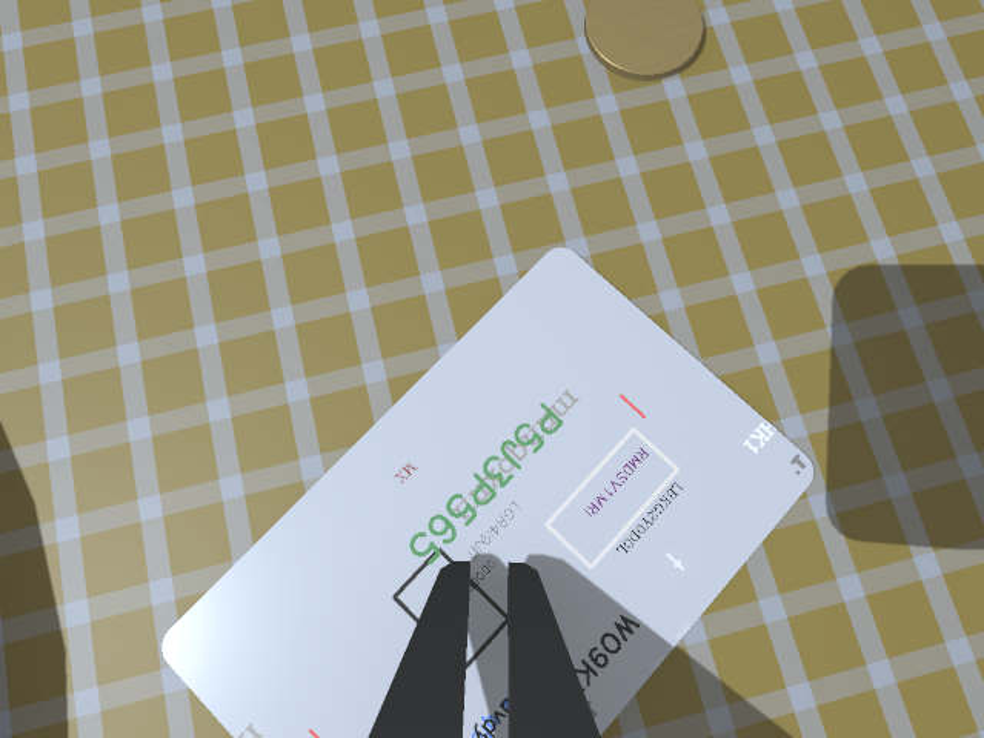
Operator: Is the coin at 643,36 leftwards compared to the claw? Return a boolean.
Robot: false
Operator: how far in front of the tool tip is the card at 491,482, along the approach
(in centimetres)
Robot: 1.1
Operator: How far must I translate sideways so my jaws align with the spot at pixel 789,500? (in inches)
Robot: right 1.8
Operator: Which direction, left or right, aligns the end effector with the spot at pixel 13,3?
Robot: left
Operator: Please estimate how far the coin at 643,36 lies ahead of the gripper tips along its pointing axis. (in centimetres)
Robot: 6.5
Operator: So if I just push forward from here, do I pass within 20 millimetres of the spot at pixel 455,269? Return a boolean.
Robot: false
